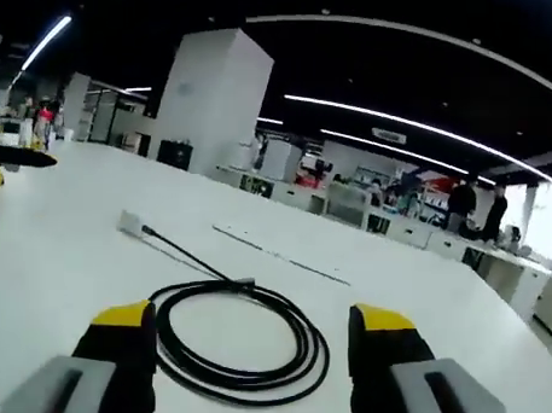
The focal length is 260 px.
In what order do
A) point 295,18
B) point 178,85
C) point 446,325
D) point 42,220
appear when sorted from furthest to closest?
point 178,85, point 295,18, point 446,325, point 42,220

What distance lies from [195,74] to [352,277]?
3510mm

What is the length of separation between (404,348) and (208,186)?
104.0 cm

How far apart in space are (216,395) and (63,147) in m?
1.484

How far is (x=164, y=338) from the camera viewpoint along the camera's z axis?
0.552 feet

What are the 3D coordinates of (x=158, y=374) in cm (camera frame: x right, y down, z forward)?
(-7.8, 12.0, 13.6)

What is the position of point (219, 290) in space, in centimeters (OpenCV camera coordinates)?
(-6.3, 9.6, 27.5)

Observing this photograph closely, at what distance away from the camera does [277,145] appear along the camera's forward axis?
8.798ft

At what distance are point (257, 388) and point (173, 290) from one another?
0.481 ft

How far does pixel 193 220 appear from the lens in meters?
0.531

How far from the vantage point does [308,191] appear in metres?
2.600

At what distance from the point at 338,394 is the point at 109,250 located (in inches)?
12.17

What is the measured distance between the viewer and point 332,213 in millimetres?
2199

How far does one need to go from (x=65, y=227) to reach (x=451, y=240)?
100.14 inches

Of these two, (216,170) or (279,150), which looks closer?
(279,150)

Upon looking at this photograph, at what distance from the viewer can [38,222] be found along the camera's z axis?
0.254 metres

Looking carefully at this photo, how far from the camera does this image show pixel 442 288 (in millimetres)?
481

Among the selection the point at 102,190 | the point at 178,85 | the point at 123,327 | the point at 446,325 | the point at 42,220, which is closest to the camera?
the point at 123,327

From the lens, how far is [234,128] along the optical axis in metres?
3.441

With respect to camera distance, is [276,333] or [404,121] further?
[404,121]

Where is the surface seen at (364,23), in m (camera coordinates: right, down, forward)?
(1.025, -1.978, 2.146)

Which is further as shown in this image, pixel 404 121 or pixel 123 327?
pixel 404 121

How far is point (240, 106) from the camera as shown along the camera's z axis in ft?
11.126
